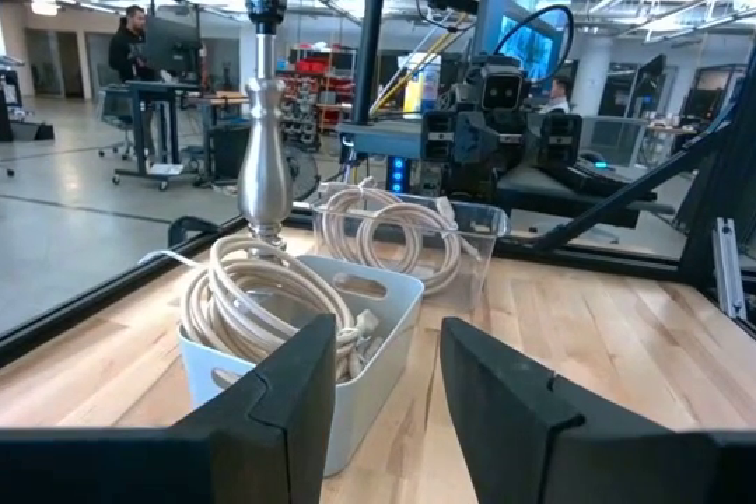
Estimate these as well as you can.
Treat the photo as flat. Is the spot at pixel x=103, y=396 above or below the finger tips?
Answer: below
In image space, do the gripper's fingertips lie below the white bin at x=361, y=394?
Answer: no
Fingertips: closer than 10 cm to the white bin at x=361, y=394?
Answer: no
